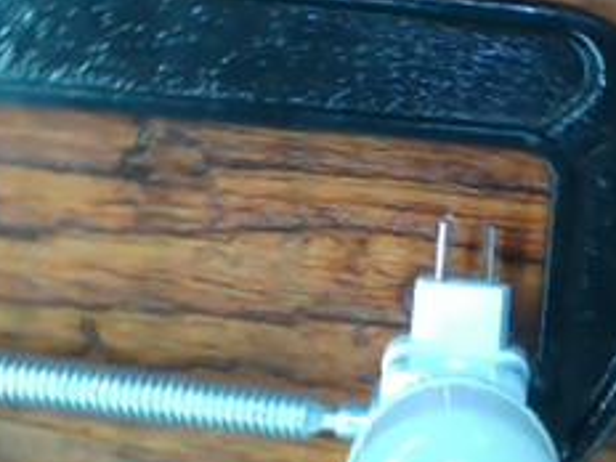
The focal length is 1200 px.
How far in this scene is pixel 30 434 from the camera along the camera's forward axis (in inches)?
15.26

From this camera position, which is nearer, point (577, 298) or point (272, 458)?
point (577, 298)

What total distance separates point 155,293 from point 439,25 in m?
0.12

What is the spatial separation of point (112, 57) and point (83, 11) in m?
0.01

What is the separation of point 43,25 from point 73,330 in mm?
92

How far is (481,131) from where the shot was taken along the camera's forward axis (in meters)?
0.34

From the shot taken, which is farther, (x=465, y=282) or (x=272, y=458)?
(x=272, y=458)

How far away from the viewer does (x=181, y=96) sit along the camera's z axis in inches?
13.99

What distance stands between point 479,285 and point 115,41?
12.7 centimetres

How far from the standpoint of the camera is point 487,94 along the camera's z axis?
0.34 metres

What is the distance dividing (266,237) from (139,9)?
7.7cm

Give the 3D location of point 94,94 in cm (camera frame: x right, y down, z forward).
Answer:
(-6.1, -4.0, 36.0)

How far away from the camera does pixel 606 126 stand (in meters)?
0.33

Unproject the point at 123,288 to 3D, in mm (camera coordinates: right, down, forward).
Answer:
(-55, 17, 378)

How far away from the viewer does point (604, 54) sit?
33.2cm

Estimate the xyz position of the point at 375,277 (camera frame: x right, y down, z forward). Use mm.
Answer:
(20, 14, 365)

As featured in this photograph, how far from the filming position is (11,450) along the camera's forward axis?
389 mm

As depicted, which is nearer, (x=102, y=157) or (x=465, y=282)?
(x=465, y=282)

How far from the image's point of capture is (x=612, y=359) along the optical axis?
1.109 ft

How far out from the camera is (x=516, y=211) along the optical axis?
1.163 feet

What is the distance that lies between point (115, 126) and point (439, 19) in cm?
10.4
